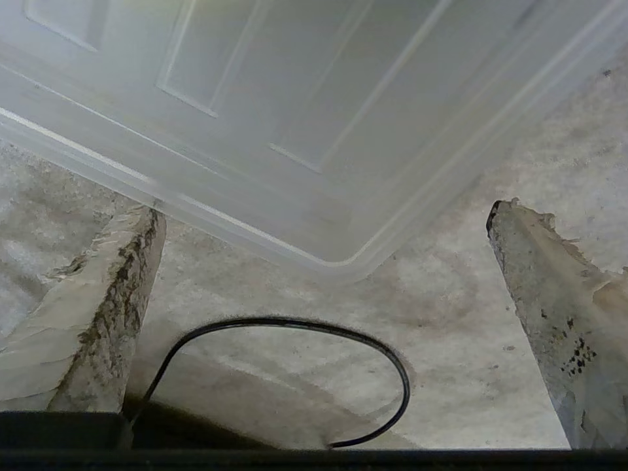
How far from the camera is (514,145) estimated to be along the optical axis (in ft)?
0.655

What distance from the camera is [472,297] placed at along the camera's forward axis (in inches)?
11.09

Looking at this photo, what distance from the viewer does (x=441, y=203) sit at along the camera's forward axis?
22.7 centimetres

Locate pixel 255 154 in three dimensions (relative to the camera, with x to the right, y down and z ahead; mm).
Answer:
(-30, -41, 209)

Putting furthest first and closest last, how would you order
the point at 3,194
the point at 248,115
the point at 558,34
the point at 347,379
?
1. the point at 347,379
2. the point at 3,194
3. the point at 248,115
4. the point at 558,34

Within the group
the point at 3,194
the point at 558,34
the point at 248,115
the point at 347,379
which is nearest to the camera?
the point at 558,34

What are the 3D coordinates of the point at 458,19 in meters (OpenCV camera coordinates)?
(0.054, -0.082, 0.162)

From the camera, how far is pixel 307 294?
0.294 metres

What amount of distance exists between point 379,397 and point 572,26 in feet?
1.091

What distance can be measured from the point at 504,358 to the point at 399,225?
0.561ft

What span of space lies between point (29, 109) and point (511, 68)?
0.717ft

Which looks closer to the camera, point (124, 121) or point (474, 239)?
point (124, 121)

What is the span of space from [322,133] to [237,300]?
154mm

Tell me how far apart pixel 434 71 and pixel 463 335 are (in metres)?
0.206

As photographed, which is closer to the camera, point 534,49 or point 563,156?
point 534,49

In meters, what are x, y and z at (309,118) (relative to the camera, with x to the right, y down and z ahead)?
(-0.003, -0.054, 0.195)

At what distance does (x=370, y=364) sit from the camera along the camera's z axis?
0.358 meters

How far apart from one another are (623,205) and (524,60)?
0.335 ft

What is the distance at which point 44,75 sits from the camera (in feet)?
0.597

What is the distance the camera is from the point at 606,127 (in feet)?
0.621

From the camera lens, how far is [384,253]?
0.258 meters

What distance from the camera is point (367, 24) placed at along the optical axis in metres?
0.165
